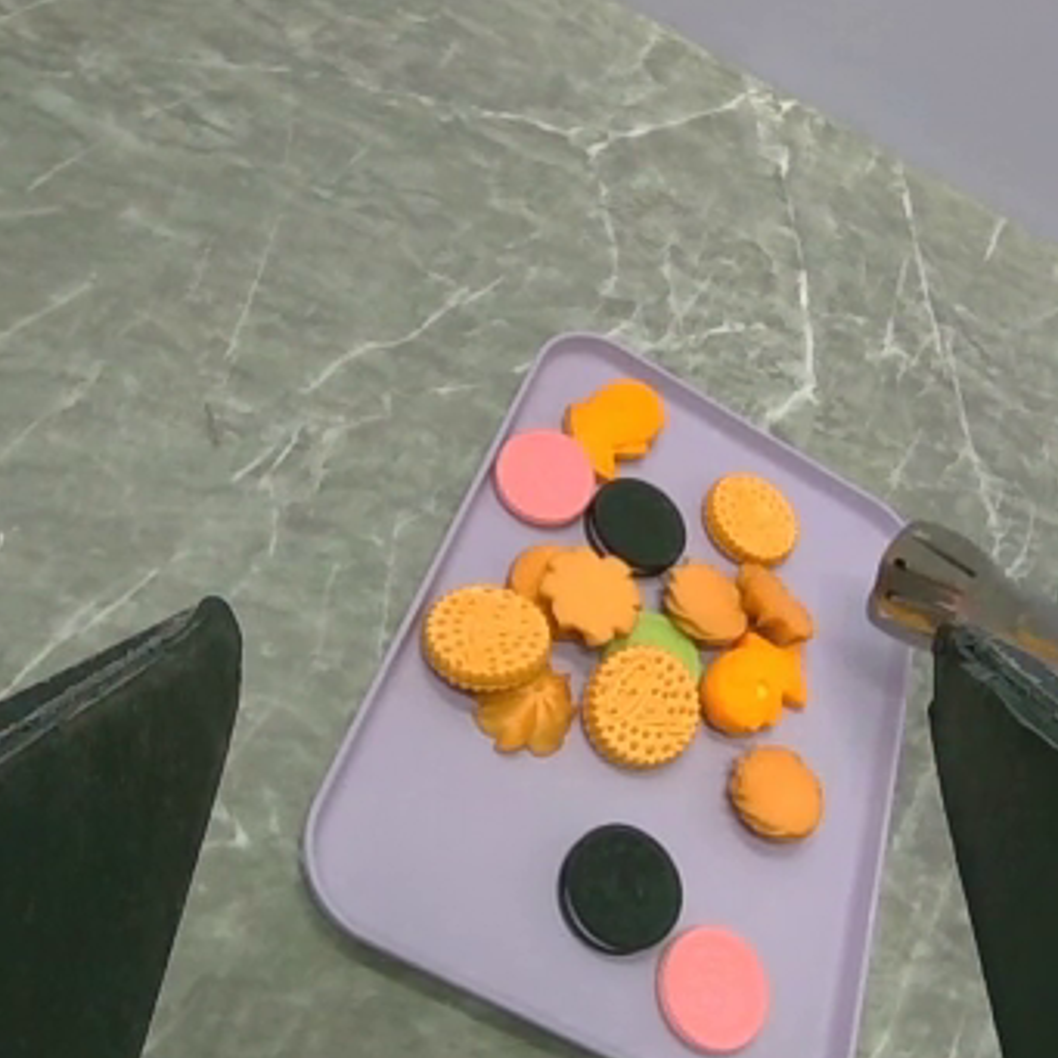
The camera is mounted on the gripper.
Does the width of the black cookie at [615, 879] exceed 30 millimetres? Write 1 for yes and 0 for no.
1
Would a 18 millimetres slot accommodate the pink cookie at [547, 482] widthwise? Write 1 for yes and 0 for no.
0
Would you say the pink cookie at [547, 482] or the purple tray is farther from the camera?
pink cookie
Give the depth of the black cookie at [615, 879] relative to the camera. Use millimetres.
440
